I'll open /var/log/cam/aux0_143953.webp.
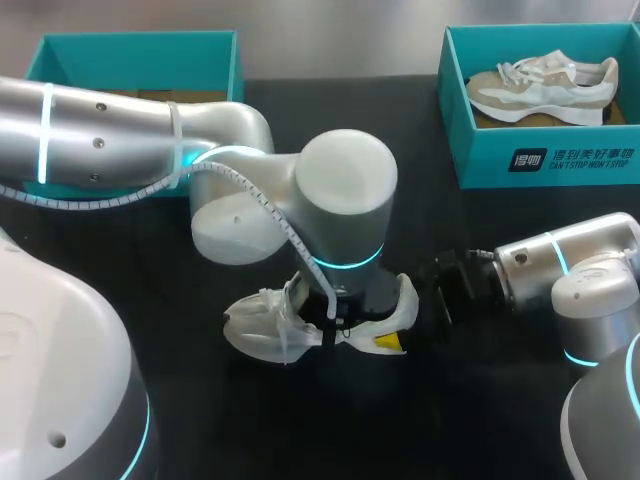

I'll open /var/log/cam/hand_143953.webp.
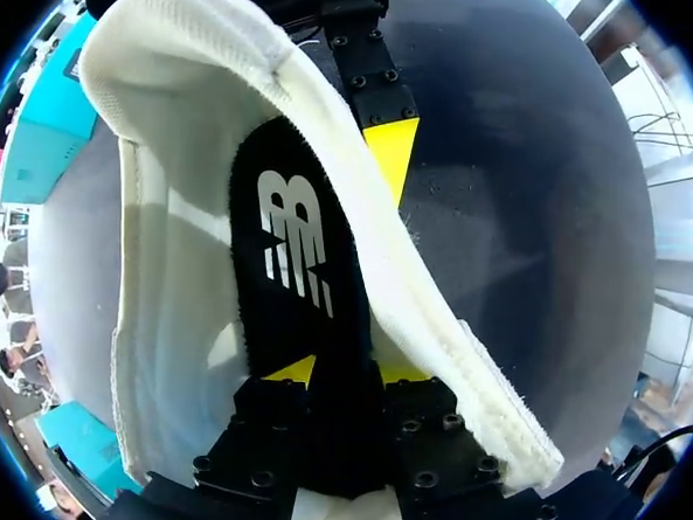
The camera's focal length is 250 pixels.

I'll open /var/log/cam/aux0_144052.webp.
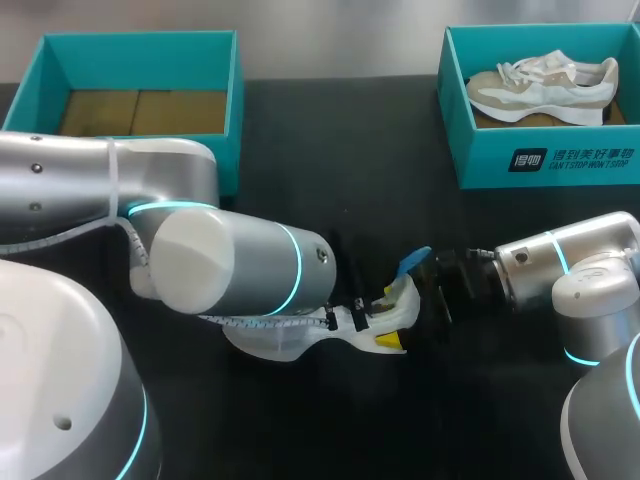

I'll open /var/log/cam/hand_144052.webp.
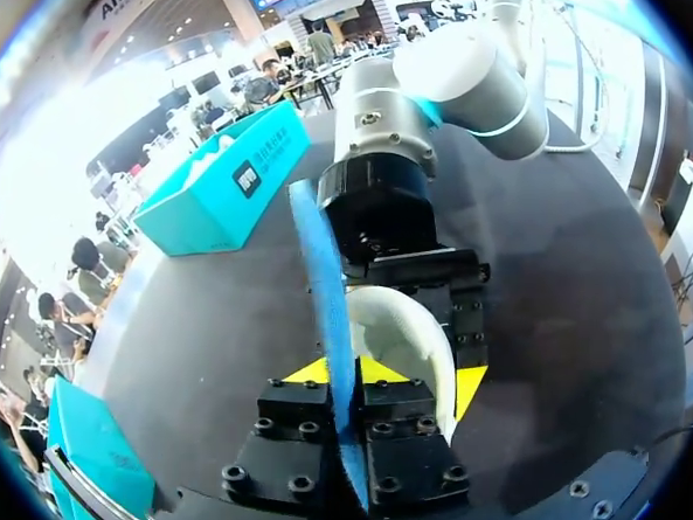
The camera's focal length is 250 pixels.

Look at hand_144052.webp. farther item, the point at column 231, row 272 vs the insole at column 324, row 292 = The point at column 231, row 272.
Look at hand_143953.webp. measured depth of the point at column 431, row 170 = 12.4 centimetres.
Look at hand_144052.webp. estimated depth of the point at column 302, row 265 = 31.3 centimetres.
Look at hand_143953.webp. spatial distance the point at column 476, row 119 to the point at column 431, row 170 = 5.0 centimetres.
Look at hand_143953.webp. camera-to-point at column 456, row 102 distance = 12.0 centimetres.
